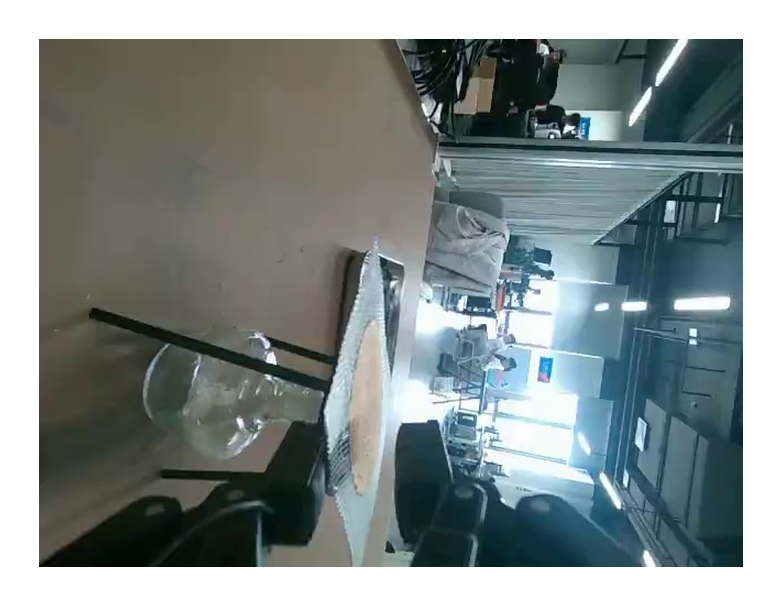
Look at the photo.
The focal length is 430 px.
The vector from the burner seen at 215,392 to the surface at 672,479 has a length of 579 centimeters.
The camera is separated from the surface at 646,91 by 502 centimeters.
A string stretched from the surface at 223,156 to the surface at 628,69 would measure 631 centimeters.
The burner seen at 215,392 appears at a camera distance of 24 centimeters.
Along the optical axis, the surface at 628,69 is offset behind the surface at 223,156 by 483 centimeters.
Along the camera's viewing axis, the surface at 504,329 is 579 centimeters out.
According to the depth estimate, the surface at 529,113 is 419 centimeters from the camera.
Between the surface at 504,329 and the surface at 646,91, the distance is 334 centimeters.
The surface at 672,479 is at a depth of 469 centimeters.
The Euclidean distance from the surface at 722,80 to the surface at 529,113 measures 195 centimeters.
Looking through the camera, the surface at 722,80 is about 420 centimeters away.
